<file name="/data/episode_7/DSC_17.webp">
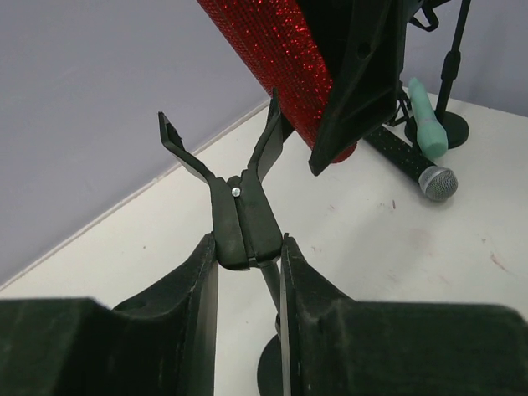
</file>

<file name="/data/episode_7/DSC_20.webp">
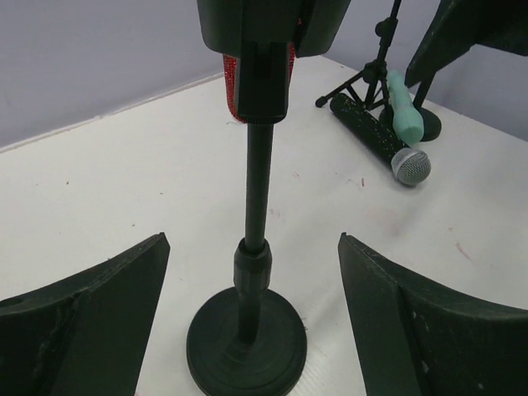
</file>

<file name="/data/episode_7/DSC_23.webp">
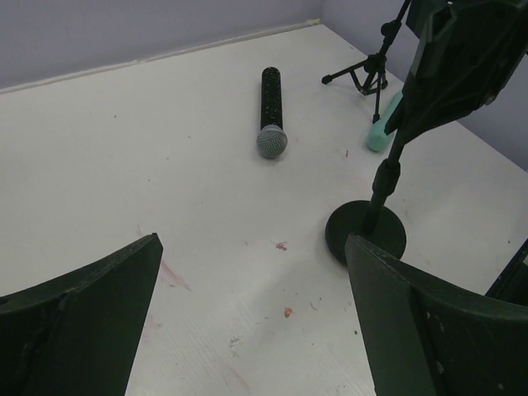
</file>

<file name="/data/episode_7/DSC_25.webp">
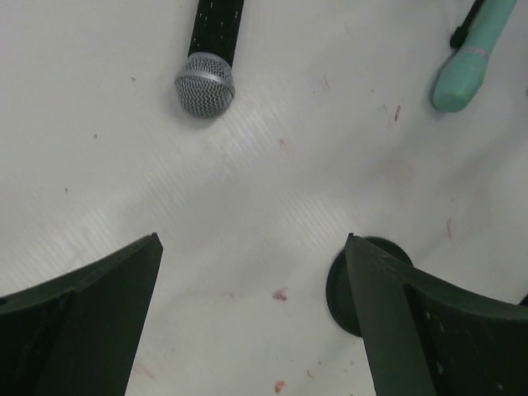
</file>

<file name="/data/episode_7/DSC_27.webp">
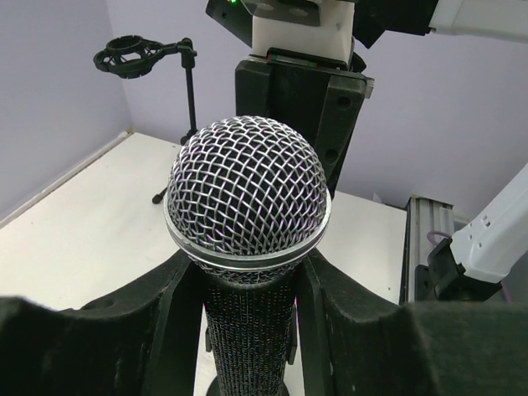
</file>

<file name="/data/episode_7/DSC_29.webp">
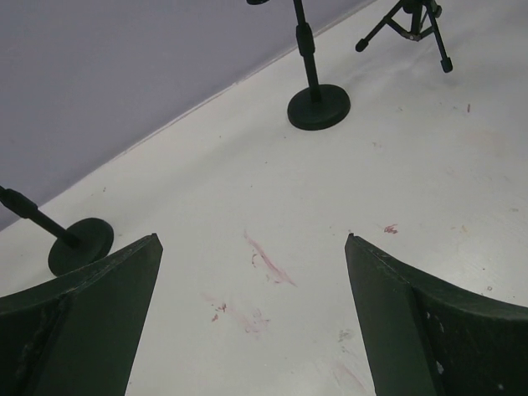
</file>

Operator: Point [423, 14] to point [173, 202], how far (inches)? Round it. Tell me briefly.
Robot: About 20 in, straight-line.
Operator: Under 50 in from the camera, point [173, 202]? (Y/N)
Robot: Y
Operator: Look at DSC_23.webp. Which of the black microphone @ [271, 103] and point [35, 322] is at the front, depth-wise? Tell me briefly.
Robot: Point [35, 322].
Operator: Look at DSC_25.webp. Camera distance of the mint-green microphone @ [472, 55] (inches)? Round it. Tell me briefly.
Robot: It's roughly 14 in from the lens.
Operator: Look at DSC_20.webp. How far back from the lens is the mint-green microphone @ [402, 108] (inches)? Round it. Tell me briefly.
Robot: That's 21 in.
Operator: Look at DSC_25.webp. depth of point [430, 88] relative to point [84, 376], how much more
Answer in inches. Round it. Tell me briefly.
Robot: It's 12 in farther away.
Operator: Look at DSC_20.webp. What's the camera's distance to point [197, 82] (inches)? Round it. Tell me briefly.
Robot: Roughly 26 in from the viewpoint.
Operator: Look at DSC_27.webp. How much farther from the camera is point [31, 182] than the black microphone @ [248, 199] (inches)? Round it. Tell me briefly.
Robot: Point [31, 182] is 23 in farther back.
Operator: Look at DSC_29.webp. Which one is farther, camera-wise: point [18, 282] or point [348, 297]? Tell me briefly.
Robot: It's point [18, 282].
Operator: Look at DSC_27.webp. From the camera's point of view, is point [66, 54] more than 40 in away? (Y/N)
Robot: N
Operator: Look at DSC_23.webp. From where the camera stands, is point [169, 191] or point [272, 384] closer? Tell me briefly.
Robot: point [272, 384]
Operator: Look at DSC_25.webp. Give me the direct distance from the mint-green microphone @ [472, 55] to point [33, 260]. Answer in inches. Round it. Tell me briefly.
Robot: It's about 19 in.
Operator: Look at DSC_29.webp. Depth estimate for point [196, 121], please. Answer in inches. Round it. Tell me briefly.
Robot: Estimated at 26 in.
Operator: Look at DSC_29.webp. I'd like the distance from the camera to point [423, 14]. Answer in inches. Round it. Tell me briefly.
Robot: Approximately 21 in.
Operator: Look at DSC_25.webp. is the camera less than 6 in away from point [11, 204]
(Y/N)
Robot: N
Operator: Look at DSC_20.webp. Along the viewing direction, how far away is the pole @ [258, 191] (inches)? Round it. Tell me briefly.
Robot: It's about 6 in away.
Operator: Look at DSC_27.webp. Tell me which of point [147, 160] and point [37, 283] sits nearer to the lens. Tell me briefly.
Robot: Point [37, 283] is closer.
